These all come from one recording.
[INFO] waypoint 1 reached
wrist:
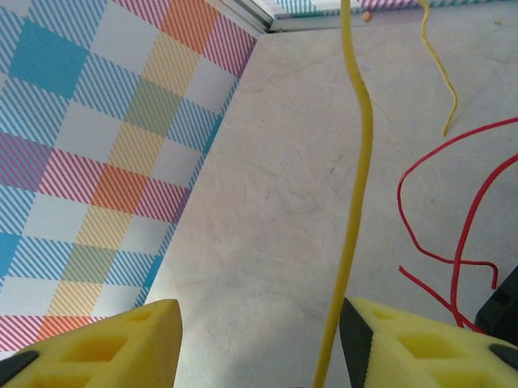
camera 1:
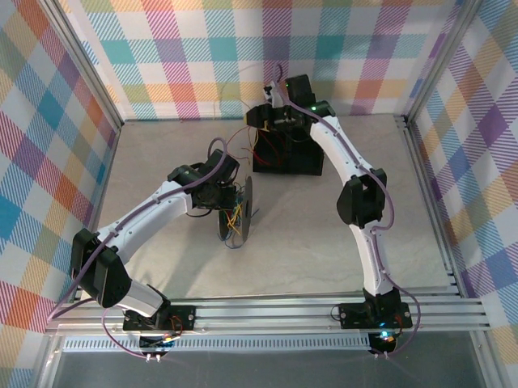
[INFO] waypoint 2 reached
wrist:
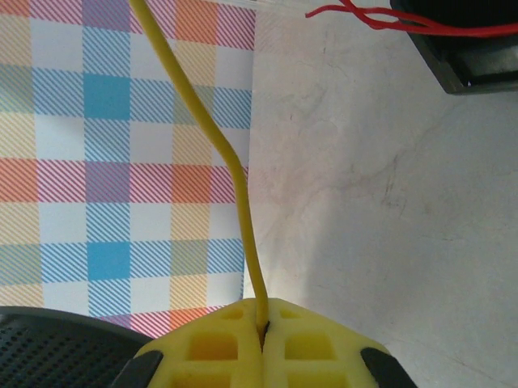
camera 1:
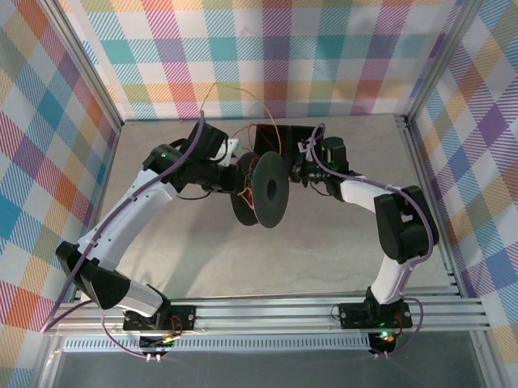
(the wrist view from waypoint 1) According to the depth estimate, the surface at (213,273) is 52.3 centimetres from the camera.
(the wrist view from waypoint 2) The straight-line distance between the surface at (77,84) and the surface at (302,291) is 57.9 centimetres.
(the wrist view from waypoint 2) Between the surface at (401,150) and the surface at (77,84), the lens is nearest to the surface at (401,150).
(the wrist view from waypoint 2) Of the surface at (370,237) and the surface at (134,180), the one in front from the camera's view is the surface at (370,237).
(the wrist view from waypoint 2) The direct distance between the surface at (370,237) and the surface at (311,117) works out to 18.5 centimetres.
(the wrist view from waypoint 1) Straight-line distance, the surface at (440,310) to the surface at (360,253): 9.0 centimetres.
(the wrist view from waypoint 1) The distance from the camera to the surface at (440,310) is 26.5 centimetres.
